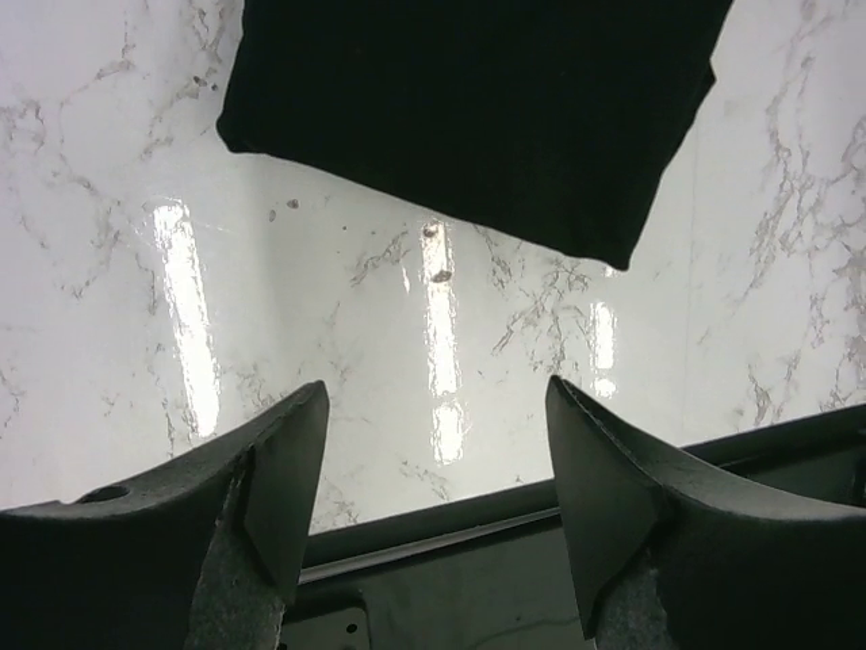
Left or right: where is the black cloth located at (524,118) relative to the jaws? Answer in a sentence.
Compared with the jaws, the black cloth located at (524,118) is off to the right.
how far forward along the approach axis is the black cloth located at (524,118) relative to the finger tips
(in centimeters) Answer in a sentence.
Depth-wise, along the approach, the black cloth located at (524,118) lies in front of the fingers by 17.8 cm.
